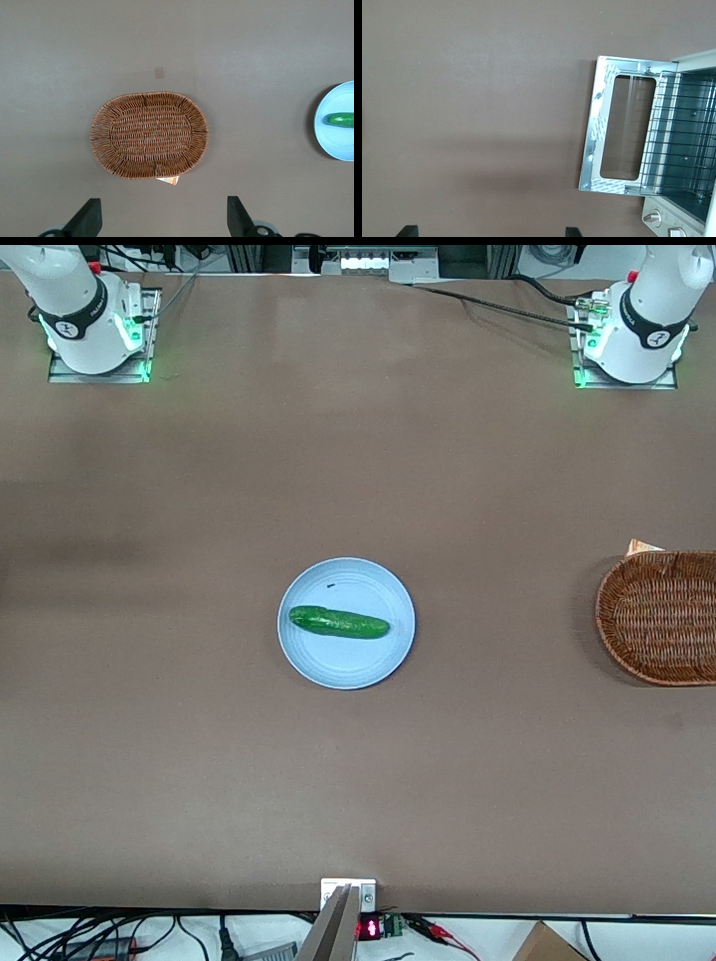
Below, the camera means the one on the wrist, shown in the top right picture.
Input: How much further along its pointing direction must the tool tip go to reach the level of the oven at column 684, row 219?
1) 46.9 cm
2) 16.6 cm
3) 27.9 cm
Output: 3)
Input: What's the sideways correction so the jaws line up with the oven at column 684, row 219?
1) right by 31.9 cm
2) left by 31.9 cm
Output: 1)
